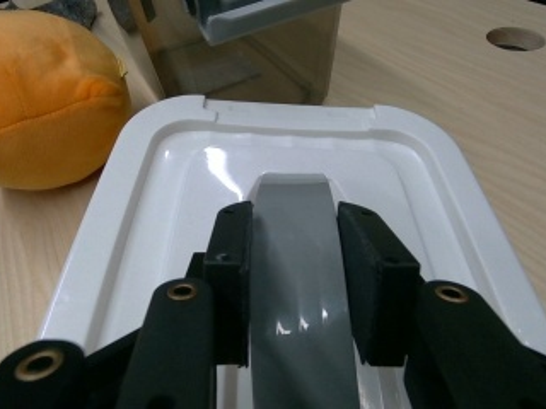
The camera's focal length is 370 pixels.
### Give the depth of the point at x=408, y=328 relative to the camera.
0.075 m

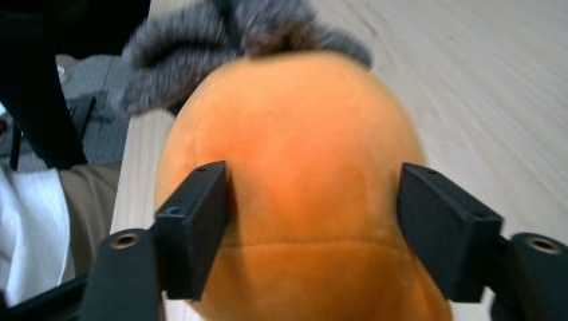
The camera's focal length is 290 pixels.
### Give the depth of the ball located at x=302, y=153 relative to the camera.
0.093 m

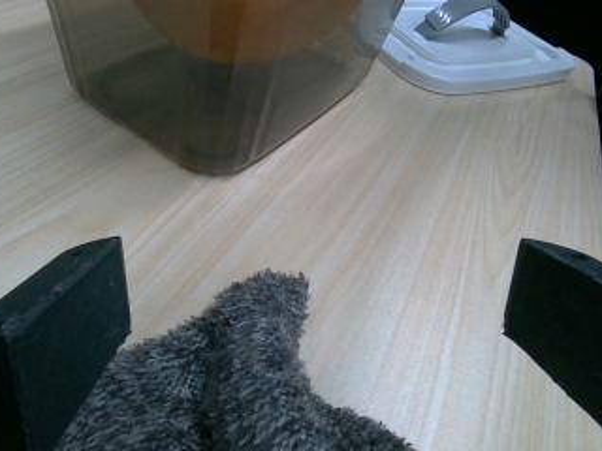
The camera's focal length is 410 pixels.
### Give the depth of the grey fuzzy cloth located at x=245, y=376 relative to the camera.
0.111 m

